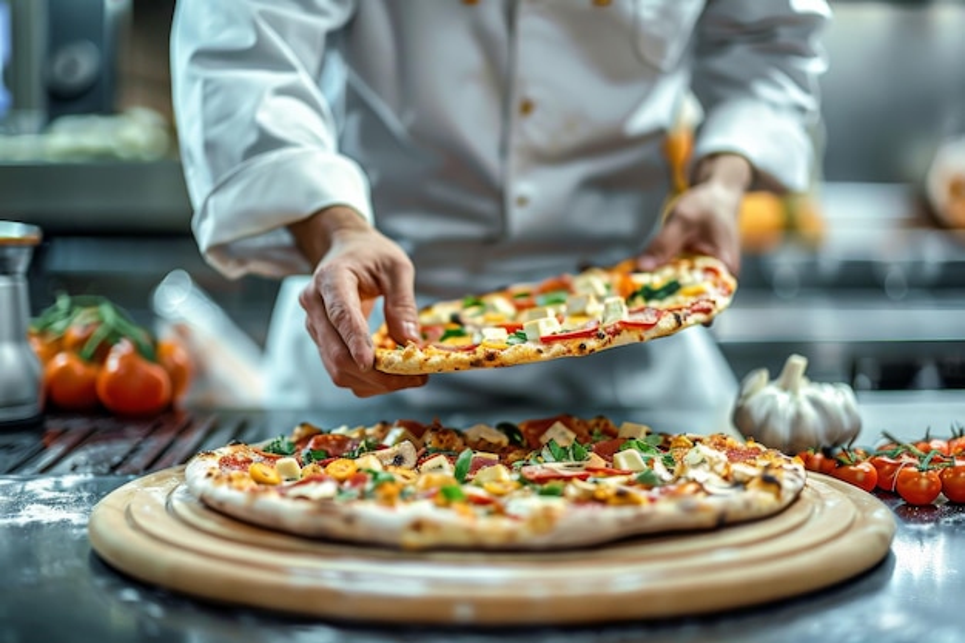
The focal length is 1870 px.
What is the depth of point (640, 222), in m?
1.428
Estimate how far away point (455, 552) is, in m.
0.862
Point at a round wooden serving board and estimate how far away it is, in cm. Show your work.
Location: (489, 585)
Endpoints: (94, 548), (877, 560)
Span in the image = sqrt((877 - 94)^2 + (560 - 548)^2) = 783 px
True span: about 35.5 cm
Depth = focal length * true span / span in the image = 1870 * 35.5 / 783 = 84.8 cm
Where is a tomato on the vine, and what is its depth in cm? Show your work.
Location: (133, 383)
Endpoints: (107, 361), (165, 407)
Span in the image = sqrt((165 - 107)^2 + (407 - 361)^2) = 74 px
True span: about 5.2 cm
Depth = focal length * true span / span in the image = 1870 * 5.2 / 74 = 131.4 cm
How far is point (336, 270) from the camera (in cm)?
106.6
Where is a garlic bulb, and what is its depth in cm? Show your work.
Location: (796, 409)
Endpoints: (737, 401), (860, 420)
Span in the image = sqrt((860 - 737)^2 + (420 - 401)^2) = 124 px
True span: about 7.5 cm
Depth = focal length * true span / span in the image = 1870 * 7.5 / 124 = 113.1 cm
